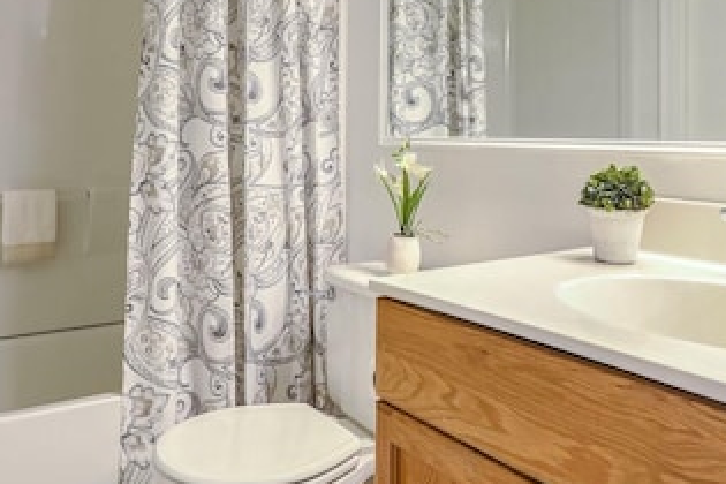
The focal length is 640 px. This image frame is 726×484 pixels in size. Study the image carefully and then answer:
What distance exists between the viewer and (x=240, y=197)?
1.79m

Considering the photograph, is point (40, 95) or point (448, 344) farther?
point (40, 95)

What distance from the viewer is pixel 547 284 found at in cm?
95

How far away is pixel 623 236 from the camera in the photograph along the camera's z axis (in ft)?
3.53

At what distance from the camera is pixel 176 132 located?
1.63 m

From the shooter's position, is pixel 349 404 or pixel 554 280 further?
pixel 349 404

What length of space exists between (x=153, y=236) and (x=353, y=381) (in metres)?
0.62

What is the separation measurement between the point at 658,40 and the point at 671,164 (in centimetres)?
25

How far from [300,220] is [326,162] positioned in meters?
0.18

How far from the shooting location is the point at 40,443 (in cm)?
164

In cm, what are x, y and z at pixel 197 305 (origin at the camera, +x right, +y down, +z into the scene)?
(-45, 16, 176)

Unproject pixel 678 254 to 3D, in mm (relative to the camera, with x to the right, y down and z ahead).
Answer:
(534, 15, 1115)

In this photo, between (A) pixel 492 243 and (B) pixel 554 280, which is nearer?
(B) pixel 554 280

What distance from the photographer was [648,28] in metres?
1.20

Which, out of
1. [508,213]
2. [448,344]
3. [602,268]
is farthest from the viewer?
[508,213]

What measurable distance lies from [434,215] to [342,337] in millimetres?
387

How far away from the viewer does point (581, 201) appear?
113 centimetres

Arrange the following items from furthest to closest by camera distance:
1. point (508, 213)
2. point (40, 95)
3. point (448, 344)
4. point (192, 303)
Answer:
point (40, 95) > point (192, 303) > point (508, 213) > point (448, 344)

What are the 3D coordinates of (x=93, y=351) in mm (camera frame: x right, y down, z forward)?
(-991, 388, 2415)

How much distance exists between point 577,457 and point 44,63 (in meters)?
2.27

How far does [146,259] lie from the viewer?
5.44ft

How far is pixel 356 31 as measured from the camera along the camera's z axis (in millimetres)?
1838

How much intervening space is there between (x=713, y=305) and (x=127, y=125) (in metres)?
2.13
